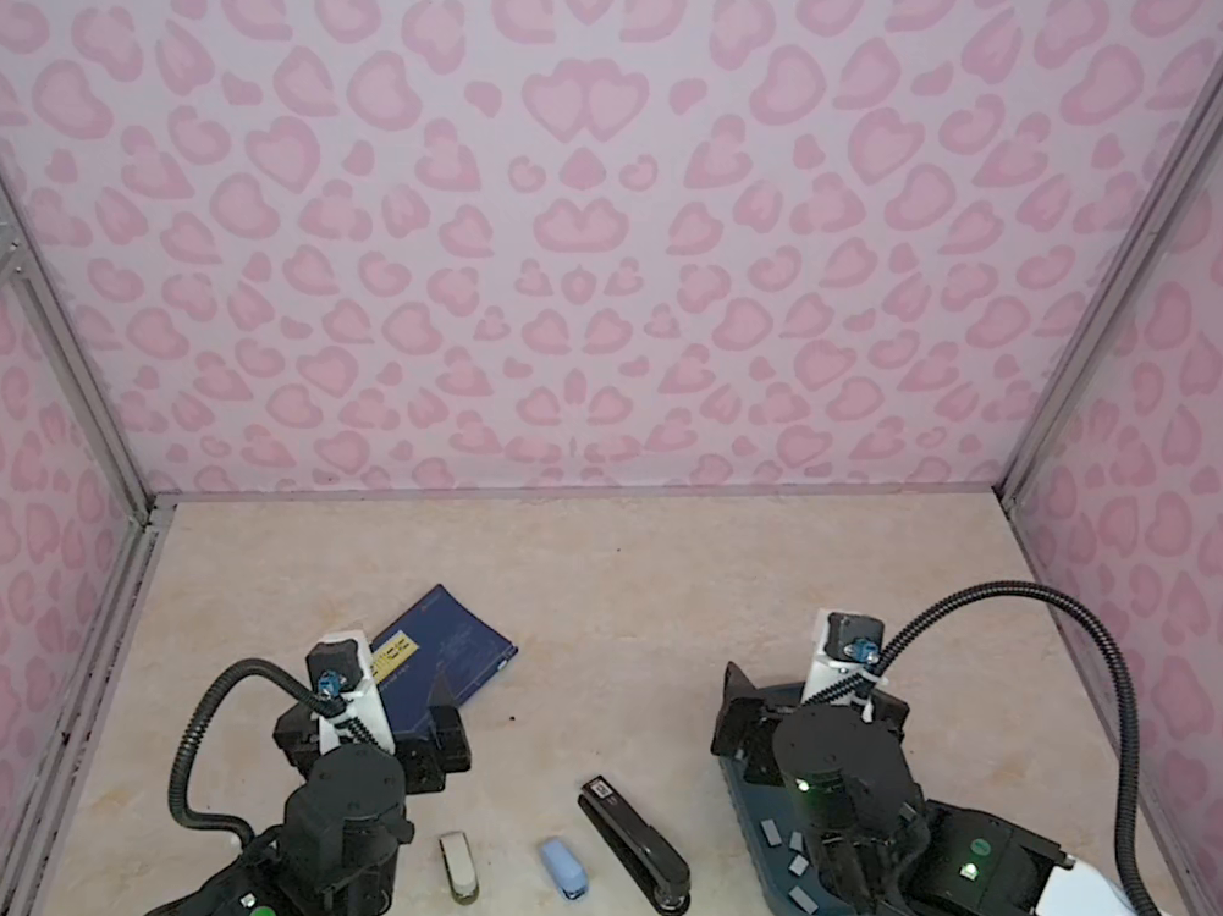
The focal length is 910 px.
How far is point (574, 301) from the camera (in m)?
1.051
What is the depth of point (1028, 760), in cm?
98.0
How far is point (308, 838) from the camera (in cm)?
52.7
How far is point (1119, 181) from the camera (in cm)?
93.6
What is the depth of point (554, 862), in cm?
88.9
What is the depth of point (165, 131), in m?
0.901
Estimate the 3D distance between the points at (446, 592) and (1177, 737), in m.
0.817
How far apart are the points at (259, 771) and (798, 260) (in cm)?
81.3
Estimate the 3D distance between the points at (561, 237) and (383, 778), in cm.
67.0
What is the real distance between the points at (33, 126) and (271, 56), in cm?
25.2
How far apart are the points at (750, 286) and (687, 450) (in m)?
0.240
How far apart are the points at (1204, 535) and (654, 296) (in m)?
0.625
